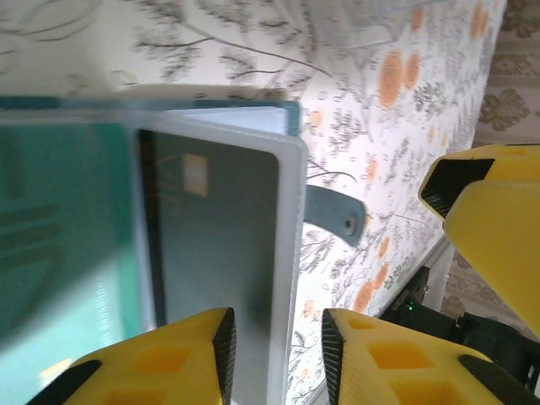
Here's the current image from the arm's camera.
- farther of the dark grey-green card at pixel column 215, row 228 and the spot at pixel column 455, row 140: The spot at pixel column 455, row 140
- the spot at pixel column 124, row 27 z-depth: 9.7 cm
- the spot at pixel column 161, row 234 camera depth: 10.3 cm
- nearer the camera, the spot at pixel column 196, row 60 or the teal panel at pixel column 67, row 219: The teal panel at pixel column 67, row 219
